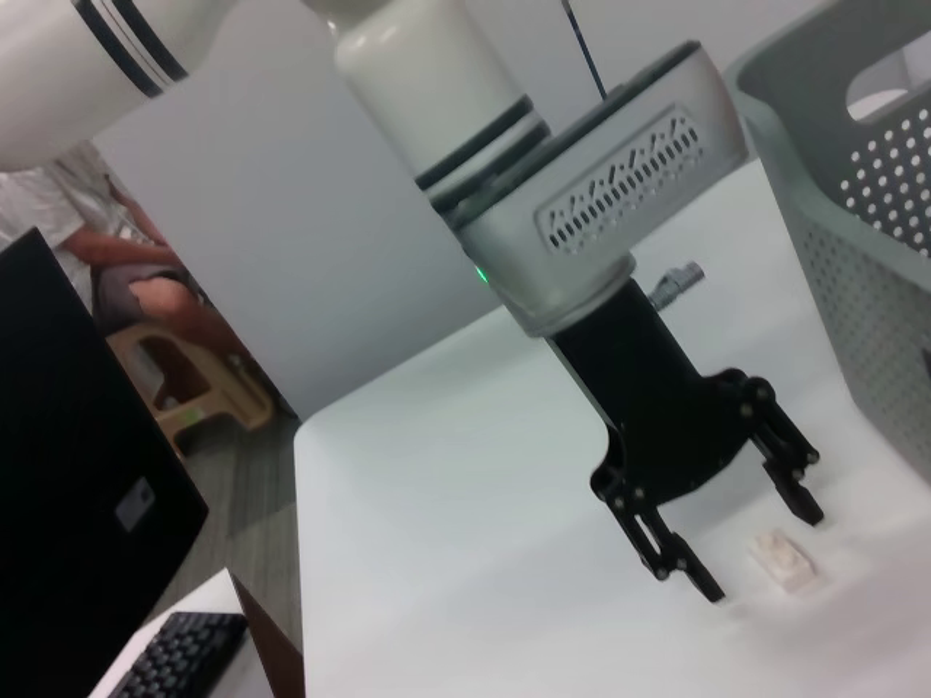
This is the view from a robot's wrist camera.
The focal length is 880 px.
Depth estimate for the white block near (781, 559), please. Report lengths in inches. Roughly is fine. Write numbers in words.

Sixteen inches.

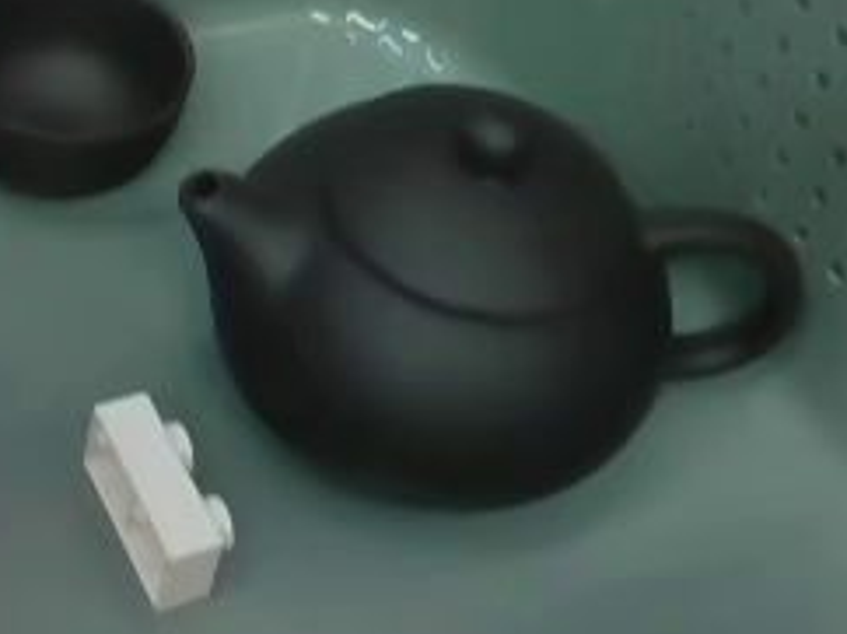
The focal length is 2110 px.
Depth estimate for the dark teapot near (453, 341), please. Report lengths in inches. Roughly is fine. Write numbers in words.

Fourteen inches.

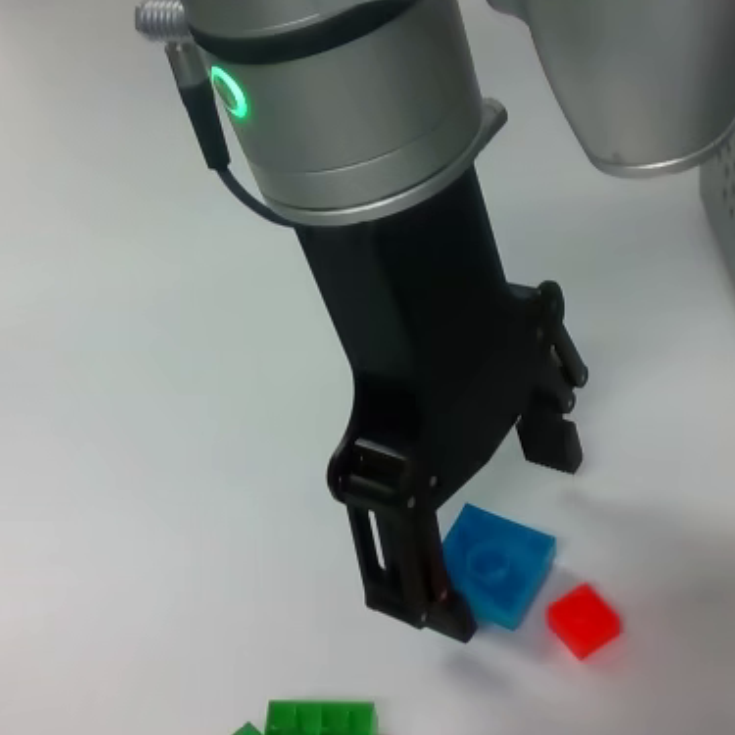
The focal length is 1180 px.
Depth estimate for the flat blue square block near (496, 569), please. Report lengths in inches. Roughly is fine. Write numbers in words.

Fifteen inches.

